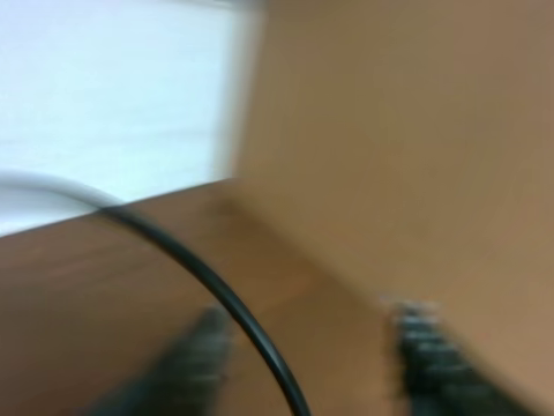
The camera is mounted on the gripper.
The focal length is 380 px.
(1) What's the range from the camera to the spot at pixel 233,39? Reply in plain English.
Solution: The spot at pixel 233,39 has a depth from the camera of 66.5 centimeters.
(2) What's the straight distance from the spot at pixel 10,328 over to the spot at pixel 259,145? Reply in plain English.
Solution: Going straight from the spot at pixel 10,328 to the spot at pixel 259,145 covers 50.7 centimeters.
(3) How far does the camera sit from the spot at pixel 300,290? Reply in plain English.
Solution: The camera's distance to the spot at pixel 300,290 comes out to 64.7 centimeters.
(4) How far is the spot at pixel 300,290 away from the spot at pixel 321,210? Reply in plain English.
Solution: The 3D distance between the spot at pixel 300,290 and the spot at pixel 321,210 comes to 15.5 centimeters.
